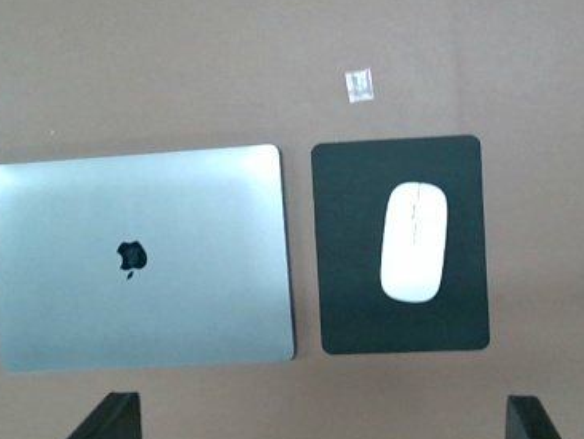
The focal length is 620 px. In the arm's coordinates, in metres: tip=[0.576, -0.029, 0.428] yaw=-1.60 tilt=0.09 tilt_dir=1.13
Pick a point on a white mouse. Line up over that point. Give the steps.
White mouse: pixel (417, 205)
Where the gripper would land: (393, 218)
Error right in the image ≈ 0.023 m
Error up in the image ≈ 0.013 m
Image right, in the arm's axes = (cos(yaw), sin(yaw)) = (cos(-1.60), sin(-1.60)) = (-0.029, -1.000)
Image up, in the arm's axes = (-sin(yaw), cos(yaw)) = (1.000, -0.029)
Move = error right · image right + error up · image up = 0.023 · (-0.029, -1.000) + 0.013 · (1.000, -0.029) = (0.012, -0.023) m
Goal = tip + move = (0.576, -0.029) + (0.012, -0.023) = (0.588, -0.052) m
Distance to move = √(0.012² + (-0.023)²) = 0.026 m
Already lined up (within 0.02 m)? 0.026 ≥ 0.02, so no
